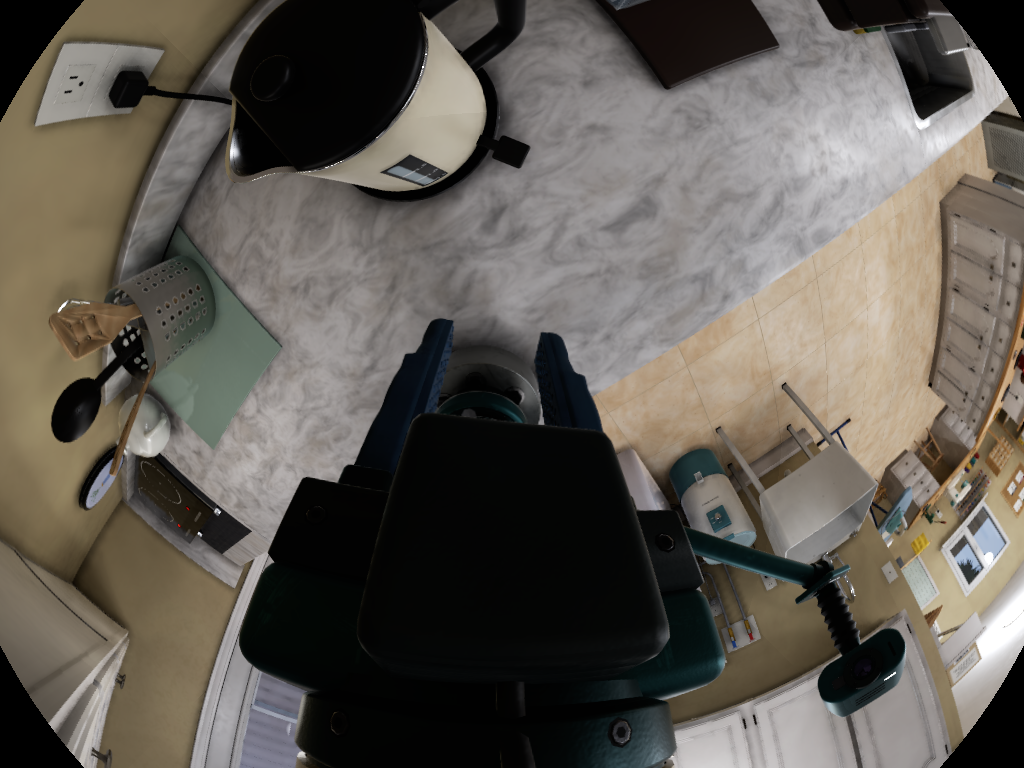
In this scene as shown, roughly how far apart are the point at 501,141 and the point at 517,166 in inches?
1.15

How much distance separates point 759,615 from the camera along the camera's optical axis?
125.8cm

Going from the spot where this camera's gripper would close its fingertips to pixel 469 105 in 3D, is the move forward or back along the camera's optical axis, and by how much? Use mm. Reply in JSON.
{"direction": "forward", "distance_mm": 31}

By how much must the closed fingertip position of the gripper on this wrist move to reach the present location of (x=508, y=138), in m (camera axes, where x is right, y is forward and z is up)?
(0.005, 0.099, 0.207)

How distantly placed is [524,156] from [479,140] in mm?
45

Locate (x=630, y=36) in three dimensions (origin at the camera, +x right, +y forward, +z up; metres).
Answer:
(0.124, 0.216, 0.364)

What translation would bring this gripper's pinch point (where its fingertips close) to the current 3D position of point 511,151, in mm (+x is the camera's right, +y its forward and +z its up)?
(8, 105, 196)

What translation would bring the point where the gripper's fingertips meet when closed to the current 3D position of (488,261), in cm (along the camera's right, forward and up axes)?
(-1.8, 20.5, 11.7)

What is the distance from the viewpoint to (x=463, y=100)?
18.2cm

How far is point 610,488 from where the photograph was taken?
42 mm

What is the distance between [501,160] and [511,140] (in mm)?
22

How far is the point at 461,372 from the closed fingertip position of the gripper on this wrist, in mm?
235

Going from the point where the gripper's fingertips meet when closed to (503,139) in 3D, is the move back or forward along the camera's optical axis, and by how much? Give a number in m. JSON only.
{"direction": "forward", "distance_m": 0.099}

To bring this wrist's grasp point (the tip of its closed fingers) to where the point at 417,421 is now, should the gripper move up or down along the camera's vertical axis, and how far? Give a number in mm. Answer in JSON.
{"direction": "down", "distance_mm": 26}

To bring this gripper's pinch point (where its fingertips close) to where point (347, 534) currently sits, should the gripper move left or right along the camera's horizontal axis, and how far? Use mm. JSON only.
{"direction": "left", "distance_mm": 20}

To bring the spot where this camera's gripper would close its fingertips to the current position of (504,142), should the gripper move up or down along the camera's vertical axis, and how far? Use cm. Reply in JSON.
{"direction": "up", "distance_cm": 20.3}

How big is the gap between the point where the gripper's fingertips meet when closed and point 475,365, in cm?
22.7

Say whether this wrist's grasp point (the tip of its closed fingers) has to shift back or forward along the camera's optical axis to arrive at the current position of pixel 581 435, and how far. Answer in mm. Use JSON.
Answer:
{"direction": "back", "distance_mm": 116}

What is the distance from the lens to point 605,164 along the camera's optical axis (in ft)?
1.021

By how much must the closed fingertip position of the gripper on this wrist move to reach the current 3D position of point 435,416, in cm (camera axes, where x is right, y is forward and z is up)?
(-0.3, -11.8, -2.6)
